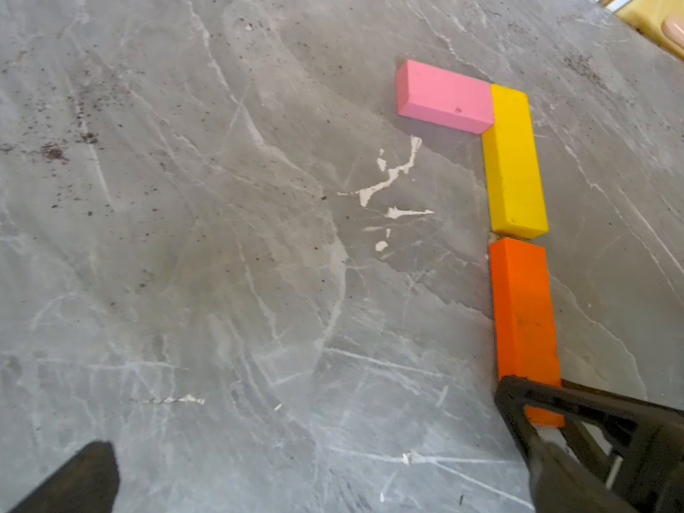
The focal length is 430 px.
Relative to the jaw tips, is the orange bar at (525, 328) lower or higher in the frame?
higher
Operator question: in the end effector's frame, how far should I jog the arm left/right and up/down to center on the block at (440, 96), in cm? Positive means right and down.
(7.5, -3.8)
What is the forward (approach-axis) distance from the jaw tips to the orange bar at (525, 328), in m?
0.114
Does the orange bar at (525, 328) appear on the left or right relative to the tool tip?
right
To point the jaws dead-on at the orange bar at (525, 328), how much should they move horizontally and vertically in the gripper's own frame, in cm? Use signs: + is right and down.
(11.0, 5.8)
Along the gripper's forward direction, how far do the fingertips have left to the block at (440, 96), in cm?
19.7
